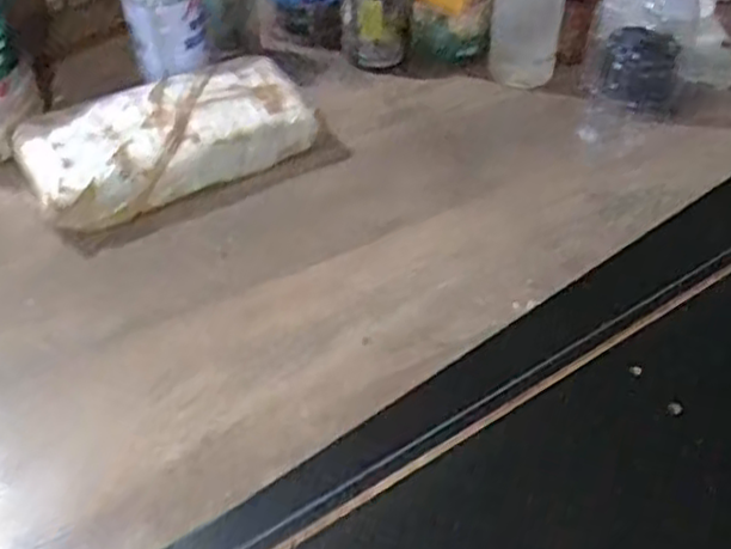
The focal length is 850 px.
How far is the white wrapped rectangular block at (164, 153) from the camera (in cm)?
70.8
